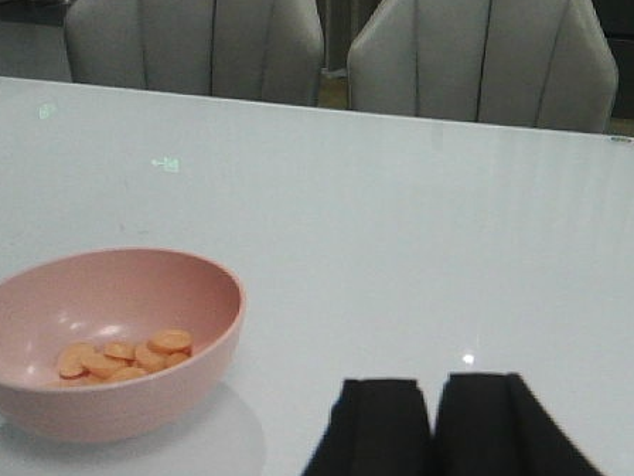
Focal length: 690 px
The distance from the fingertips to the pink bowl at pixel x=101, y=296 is 34.5 cm.
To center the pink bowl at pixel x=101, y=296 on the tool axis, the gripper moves 18.8 cm to the left and 10.3 cm down.
